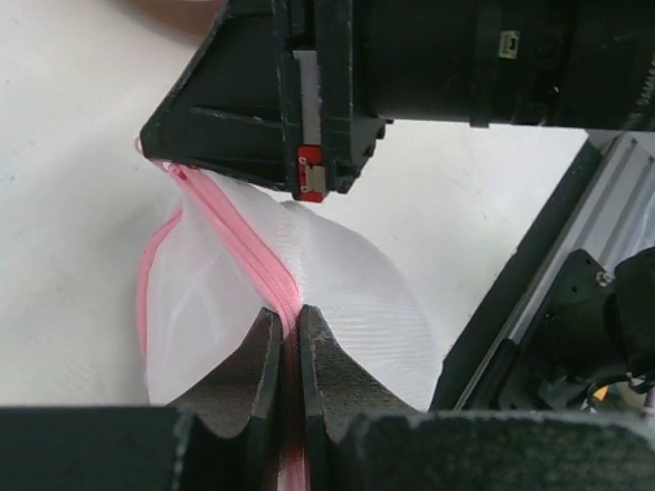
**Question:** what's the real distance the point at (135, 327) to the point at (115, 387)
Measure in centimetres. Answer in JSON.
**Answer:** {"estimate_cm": 3.8}

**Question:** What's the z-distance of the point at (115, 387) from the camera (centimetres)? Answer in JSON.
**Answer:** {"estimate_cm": 29.1}

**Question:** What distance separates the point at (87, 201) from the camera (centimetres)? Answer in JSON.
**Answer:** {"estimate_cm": 32.3}

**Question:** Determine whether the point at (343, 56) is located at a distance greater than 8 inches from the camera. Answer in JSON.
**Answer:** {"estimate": false}

